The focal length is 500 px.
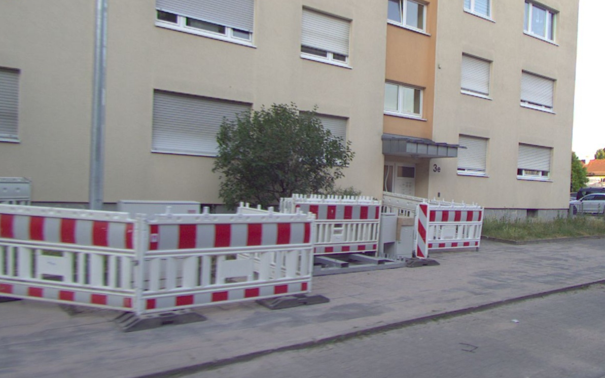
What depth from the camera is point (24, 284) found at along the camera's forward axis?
696 centimetres

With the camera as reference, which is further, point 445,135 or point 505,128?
point 505,128

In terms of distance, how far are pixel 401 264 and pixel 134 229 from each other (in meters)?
5.40

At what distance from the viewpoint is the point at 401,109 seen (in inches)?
704

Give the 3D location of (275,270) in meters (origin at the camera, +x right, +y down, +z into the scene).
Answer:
(-0.36, 1.11, 7.19)

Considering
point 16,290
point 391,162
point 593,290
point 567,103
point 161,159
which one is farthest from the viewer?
point 567,103

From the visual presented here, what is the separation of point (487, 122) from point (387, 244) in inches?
374

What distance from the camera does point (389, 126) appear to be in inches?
624

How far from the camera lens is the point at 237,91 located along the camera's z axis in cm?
1284

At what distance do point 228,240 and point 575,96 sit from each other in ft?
66.2

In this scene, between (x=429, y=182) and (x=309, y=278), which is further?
(x=429, y=182)

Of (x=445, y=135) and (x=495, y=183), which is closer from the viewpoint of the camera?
(x=445, y=135)

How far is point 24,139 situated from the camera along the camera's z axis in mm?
10607

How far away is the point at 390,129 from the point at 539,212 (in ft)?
27.8

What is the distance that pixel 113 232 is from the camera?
17.5ft

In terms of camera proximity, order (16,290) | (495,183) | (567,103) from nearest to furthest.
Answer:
(16,290) → (495,183) → (567,103)

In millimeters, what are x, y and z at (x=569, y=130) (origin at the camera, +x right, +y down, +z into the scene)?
(11444, -2421, 20617)

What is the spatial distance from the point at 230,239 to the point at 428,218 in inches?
199

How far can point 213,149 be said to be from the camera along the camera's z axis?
1273 centimetres

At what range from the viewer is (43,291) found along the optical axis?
5.67 metres

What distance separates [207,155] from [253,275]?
5.30 m

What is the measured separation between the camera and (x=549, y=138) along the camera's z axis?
65.3 ft

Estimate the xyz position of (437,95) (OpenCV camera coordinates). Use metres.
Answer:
(4.49, -3.02, 16.44)
